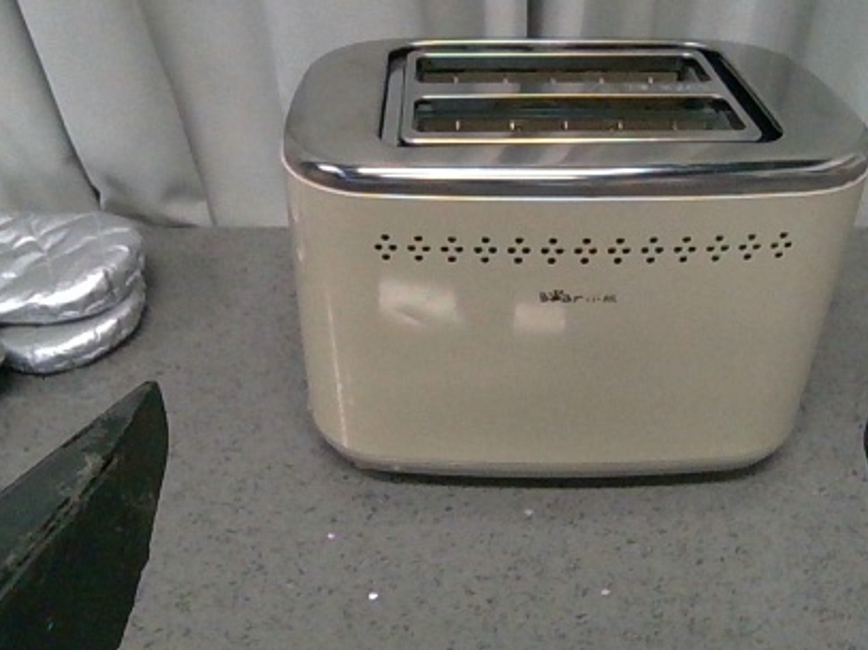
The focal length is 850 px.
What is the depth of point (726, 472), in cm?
42.3
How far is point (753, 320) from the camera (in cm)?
36.1
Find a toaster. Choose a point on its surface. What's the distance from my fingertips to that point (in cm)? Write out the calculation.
Where the fingertips would meet: pixel (498, 405), depth ≈ 10.0 cm
Toaster: pixel (570, 246), depth ≈ 33.5 cm
Forward = object depth − fingertip depth = 33.5 − 10.0 = 23.5 cm
Right of the fingertips ≈ 4.7 cm
Down from the fingertips ≈ -1.0 cm
Straight-line distance = √(forward² + right² + down²) = √(23.5² + 4.7² + (-1.0)²) = 24.0 cm
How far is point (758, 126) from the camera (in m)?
0.355
